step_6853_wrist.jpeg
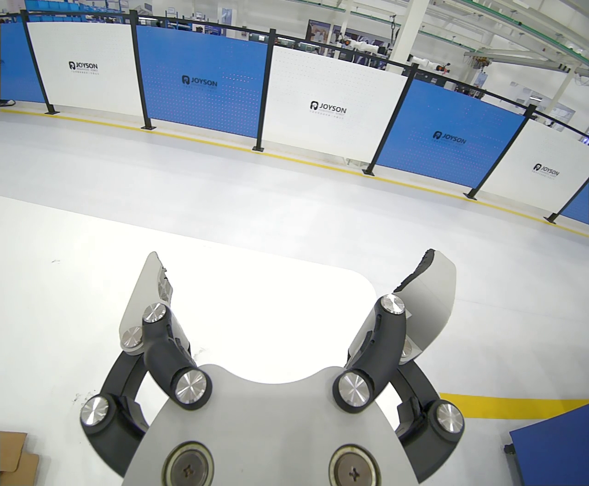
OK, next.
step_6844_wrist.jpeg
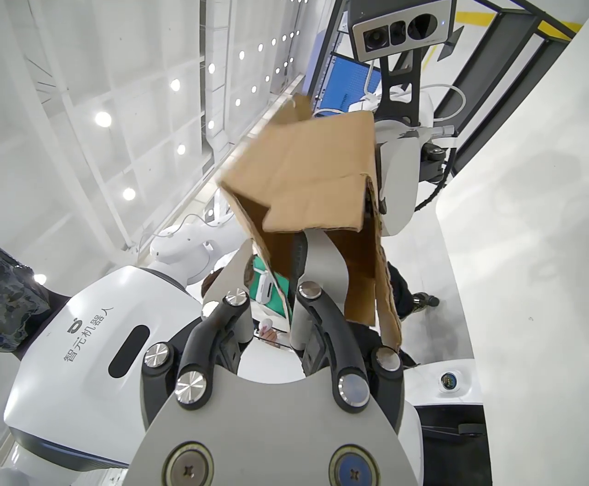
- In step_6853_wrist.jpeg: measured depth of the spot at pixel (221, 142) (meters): 2.56
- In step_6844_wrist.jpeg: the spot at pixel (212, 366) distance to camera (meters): 0.07
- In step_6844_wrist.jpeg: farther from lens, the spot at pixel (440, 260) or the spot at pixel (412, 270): spot at pixel (412, 270)
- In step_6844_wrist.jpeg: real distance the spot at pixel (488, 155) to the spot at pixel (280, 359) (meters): 0.52
